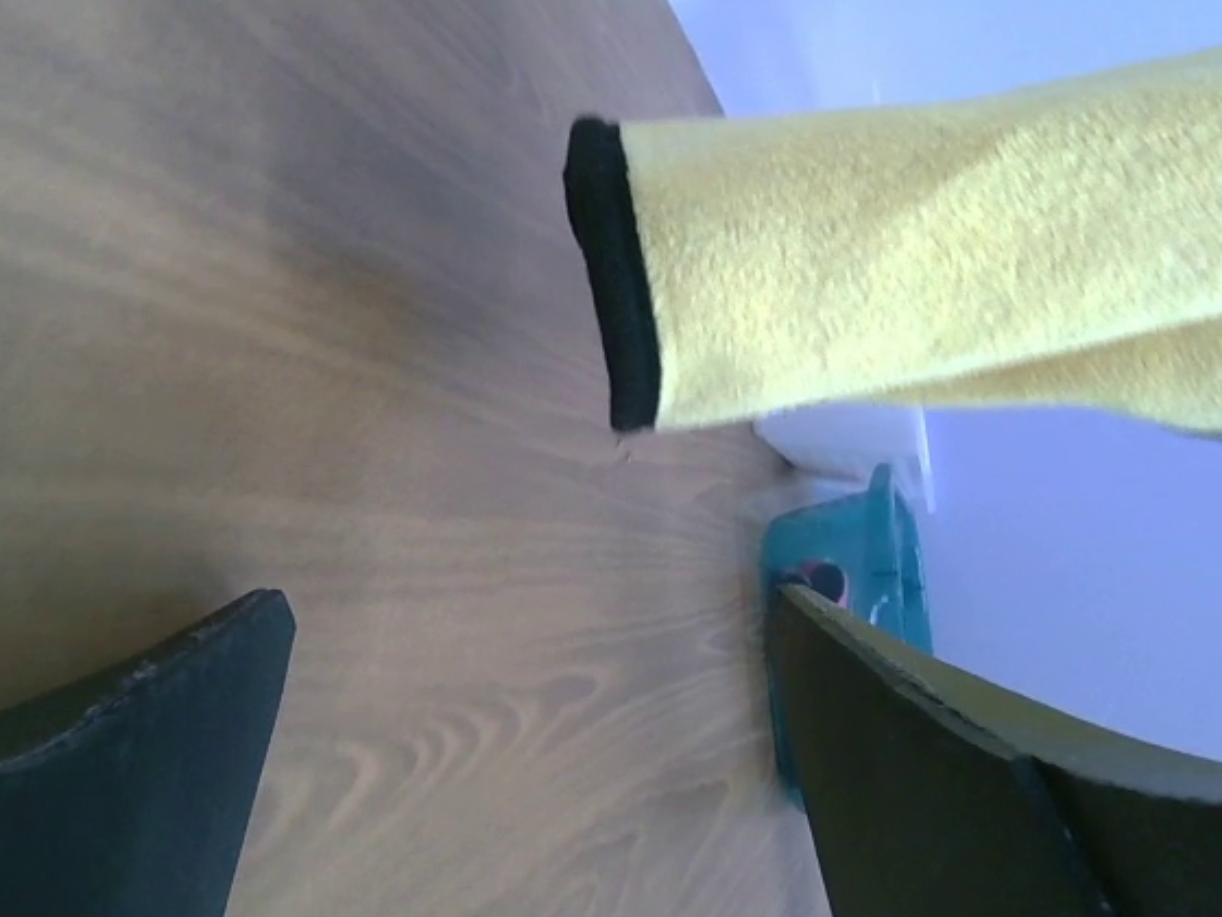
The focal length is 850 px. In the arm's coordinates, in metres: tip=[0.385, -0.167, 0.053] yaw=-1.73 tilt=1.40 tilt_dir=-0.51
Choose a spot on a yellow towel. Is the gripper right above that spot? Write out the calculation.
Yellow towel: pixel (996, 249)
Going straight down, the gripper lands at: (307, 618)
Error right in the image ≈ 0.027 m
Error up in the image ≈ 0.059 m
Image right, in the arm's axes = (cos(yaw), sin(yaw)) = (cos(-1.73), sin(-1.73)) = (-0.159, -0.987)
Image up, in the arm's axes = (-sin(yaw), cos(yaw)) = (0.987, -0.159)
Move = error right · image right + error up · image up = 0.027 · (-0.159, -0.987) + 0.059 · (0.987, -0.159) = (0.054, -0.036) m
New position = tip + move = (0.385, -0.167) + (0.054, -0.036) = (0.439, -0.203) m
Distance to move = √(0.054² + (-0.036)²) = 0.065 m
Lined up (within 0.02 m)? 0.065 ≥ 0.02, so no
